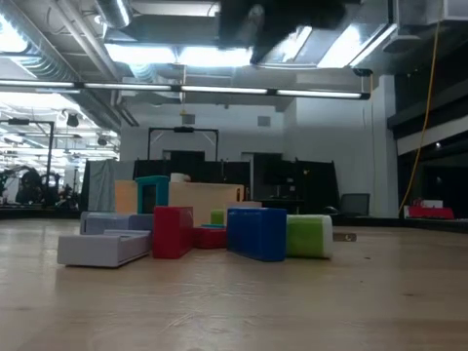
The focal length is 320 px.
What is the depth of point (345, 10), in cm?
31.4
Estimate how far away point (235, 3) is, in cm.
25.4
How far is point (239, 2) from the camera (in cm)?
25.1
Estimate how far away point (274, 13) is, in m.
0.30
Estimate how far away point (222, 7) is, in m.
0.27
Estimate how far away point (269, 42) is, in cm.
29.6
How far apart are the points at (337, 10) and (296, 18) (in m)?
0.05
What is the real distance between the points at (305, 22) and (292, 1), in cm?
2.2
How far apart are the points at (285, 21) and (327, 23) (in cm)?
6.8
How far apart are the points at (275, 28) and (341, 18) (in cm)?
7.5
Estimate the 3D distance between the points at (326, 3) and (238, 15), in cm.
10.1
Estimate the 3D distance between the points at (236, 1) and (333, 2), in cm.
10.7
